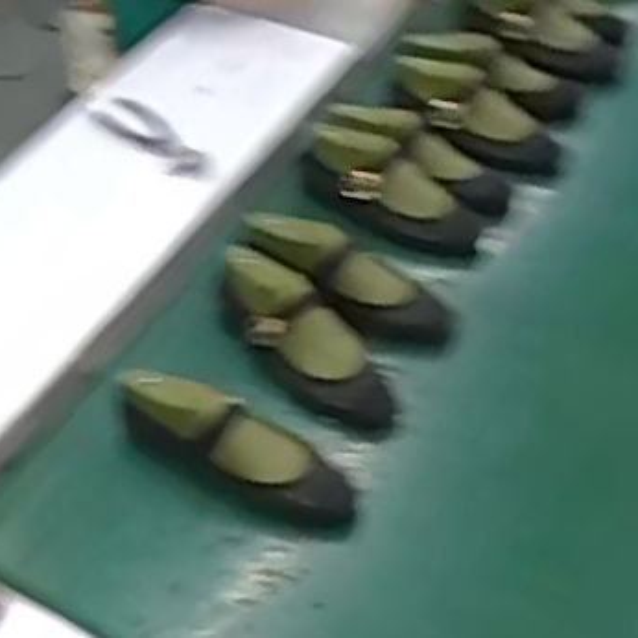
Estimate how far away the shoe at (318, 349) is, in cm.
104.1
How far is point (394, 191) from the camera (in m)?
1.151
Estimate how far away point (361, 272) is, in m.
1.054
